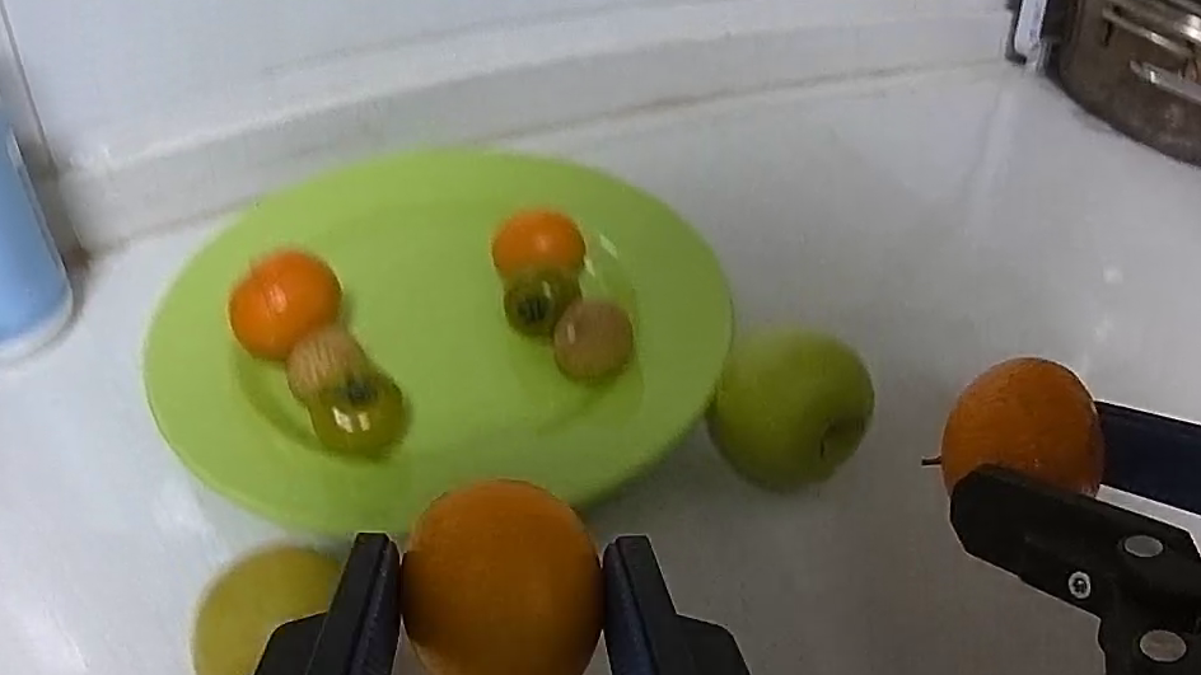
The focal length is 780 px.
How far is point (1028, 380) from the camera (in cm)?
13.6
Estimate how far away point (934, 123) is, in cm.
43.9
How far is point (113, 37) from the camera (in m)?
0.318
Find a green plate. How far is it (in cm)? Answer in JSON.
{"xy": [406, 226], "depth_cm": 34.6}
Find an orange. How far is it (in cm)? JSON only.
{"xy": [498, 565], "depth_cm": 10.9}
